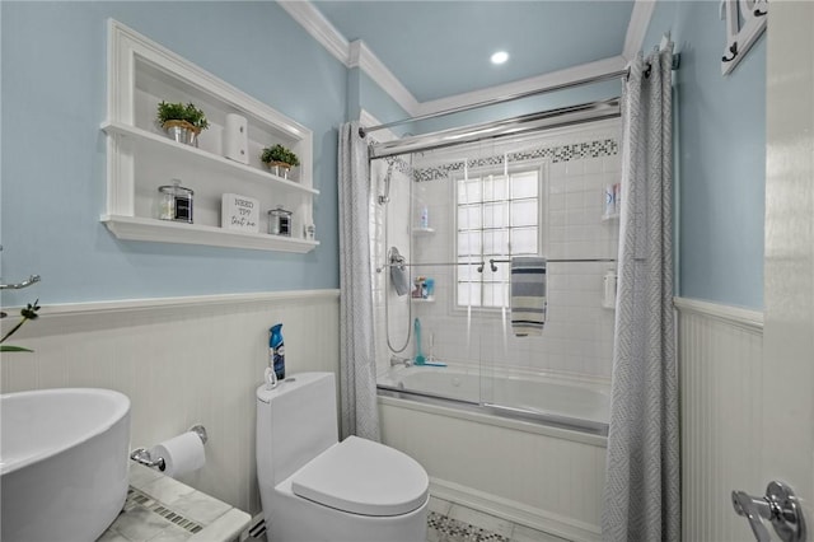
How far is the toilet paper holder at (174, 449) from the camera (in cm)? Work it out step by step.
Opposite edges: (130, 459), (206, 429)
True size ≈ 25.0 cm
Apparent size = √((206 - 130)² + (459 - 429)²) = 82 px
Focal length ≈ 340 px
Distance = focal length · true size / apparent size = 340 · 25.0 / 82 = 103.7 cm
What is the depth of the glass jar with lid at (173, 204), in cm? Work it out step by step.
Opposite edges: (176, 180), (176, 221)
True size ≈ 14.5 cm
Apparent size = 221 - 180 = 41 px
Distance = focal length · true size / apparent size = 340 · 14.5 / 41 = 120.2 cm
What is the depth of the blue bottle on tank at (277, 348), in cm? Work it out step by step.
Opposite edges: (275, 324), (278, 381)
True size ≈ 25.8 cm
Apparent size = √((278 - 275)² + (381 - 324)²) = 57 px
Distance = focal length · true size / apparent size = 340 · 25.8 / 57 = 153.9 cm
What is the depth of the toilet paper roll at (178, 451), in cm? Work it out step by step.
Opposite edges: (151, 456), (200, 436)
True size ≈ 17.8 cm
Apparent size = √((200 - 151)² + (456 - 436)²) = 53 px
Distance = focal length · true size / apparent size = 340 · 17.8 / 53 = 114.2 cm
